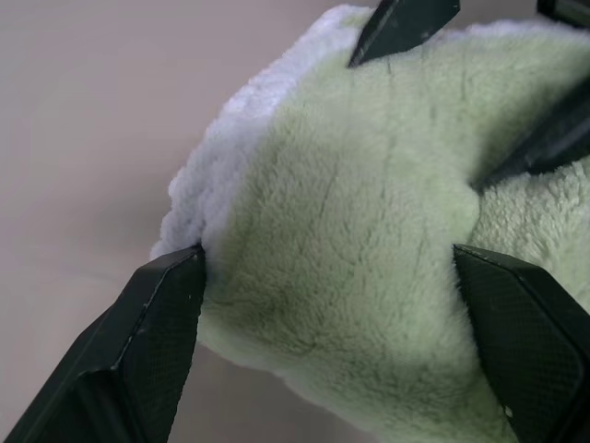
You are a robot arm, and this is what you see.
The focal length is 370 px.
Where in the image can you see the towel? (351,231)
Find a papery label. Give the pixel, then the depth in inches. Not in view.
